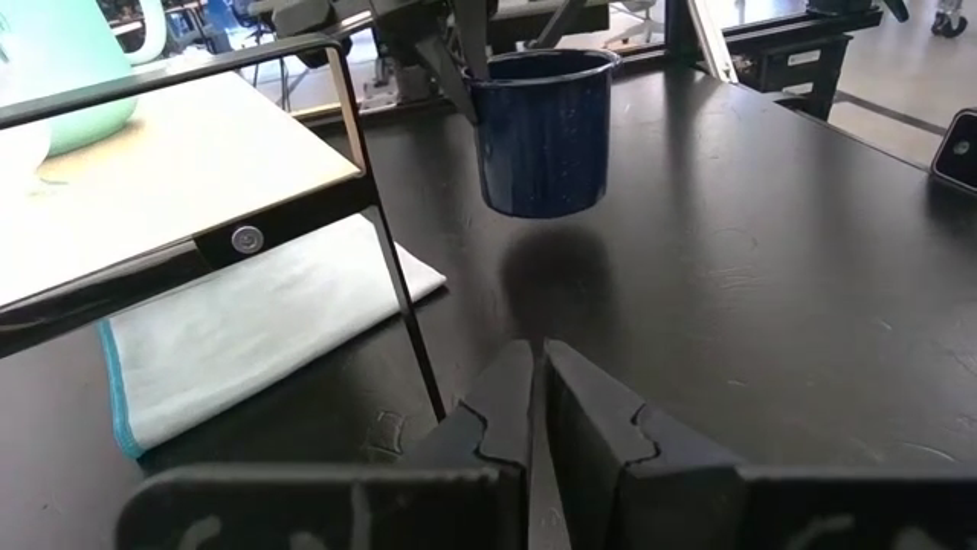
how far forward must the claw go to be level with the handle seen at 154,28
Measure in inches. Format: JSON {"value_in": 7.5}
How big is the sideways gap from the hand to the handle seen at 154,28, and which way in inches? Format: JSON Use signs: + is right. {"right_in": -7.4}
